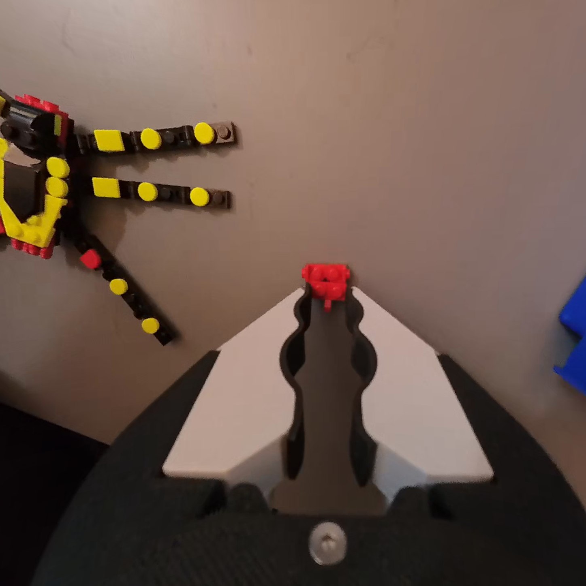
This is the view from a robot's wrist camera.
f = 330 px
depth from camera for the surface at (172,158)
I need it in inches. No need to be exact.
6 inches
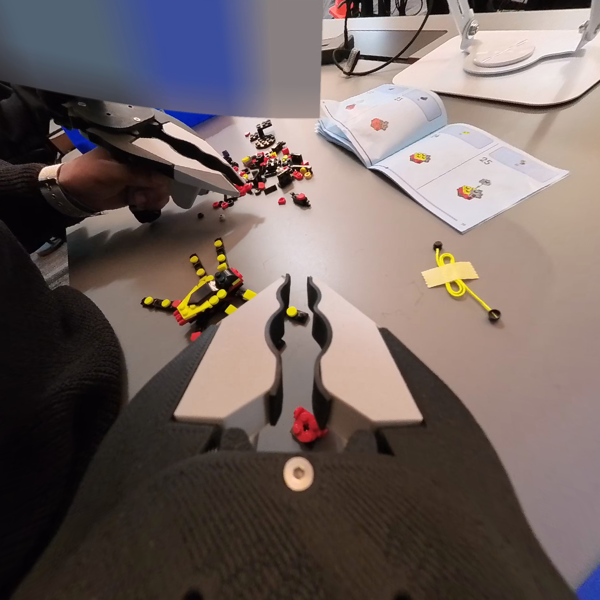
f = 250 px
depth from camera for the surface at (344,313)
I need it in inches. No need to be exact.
4 inches
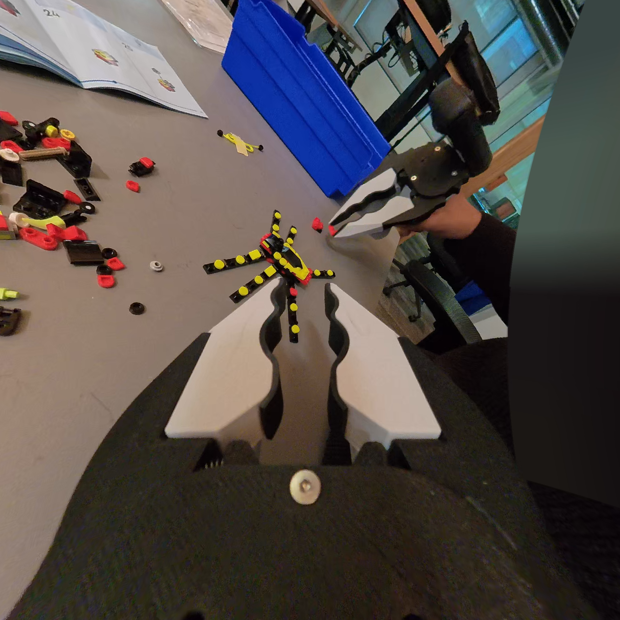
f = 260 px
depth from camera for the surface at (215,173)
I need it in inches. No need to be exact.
11 inches
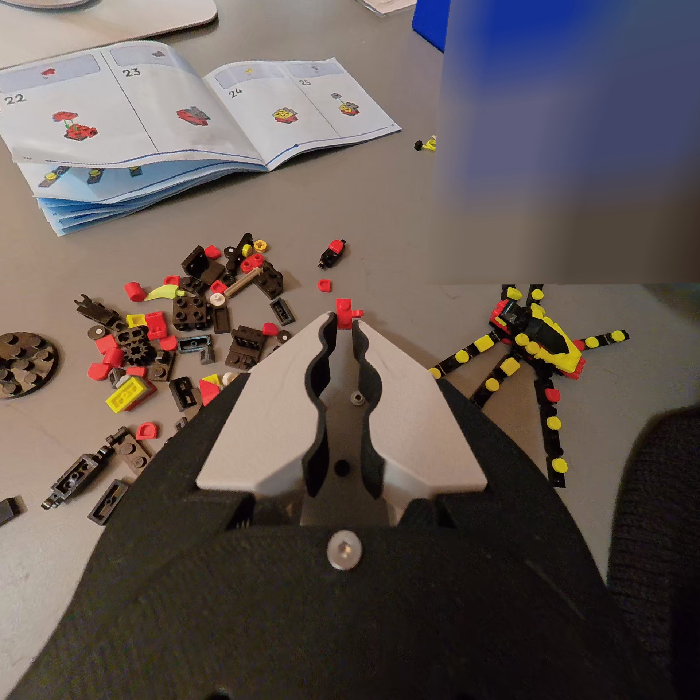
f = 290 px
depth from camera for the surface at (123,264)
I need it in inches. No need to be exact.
7 inches
